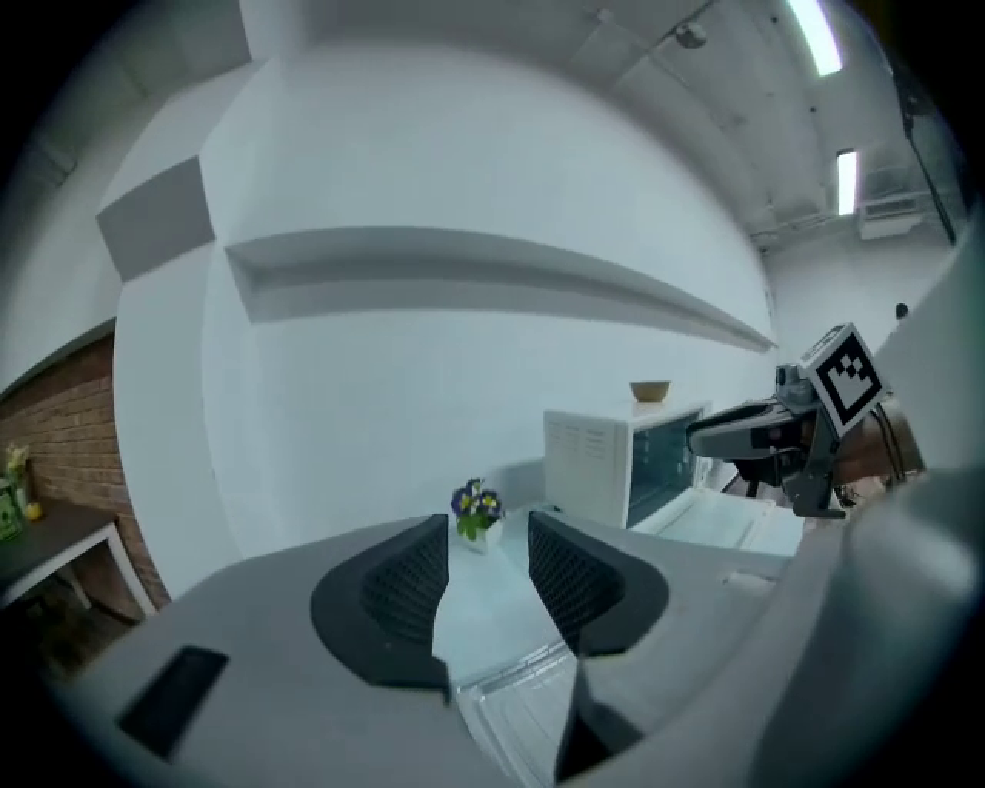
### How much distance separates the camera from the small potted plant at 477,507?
around 41.9 cm

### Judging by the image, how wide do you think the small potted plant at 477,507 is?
around 8.8 cm

